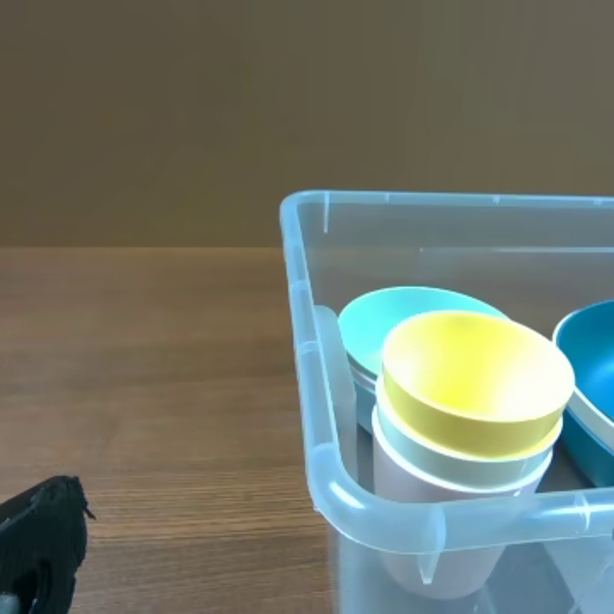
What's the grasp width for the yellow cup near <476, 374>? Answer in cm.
6.8
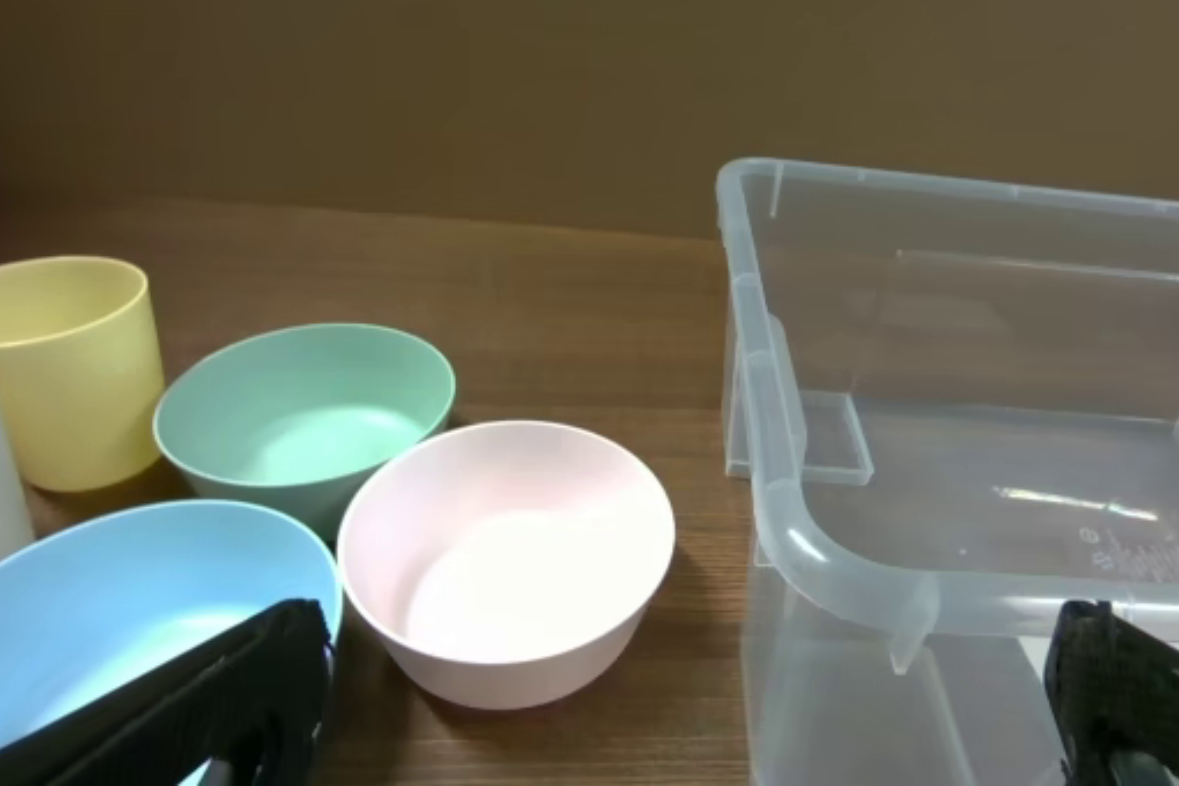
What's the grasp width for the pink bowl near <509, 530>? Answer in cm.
11.5
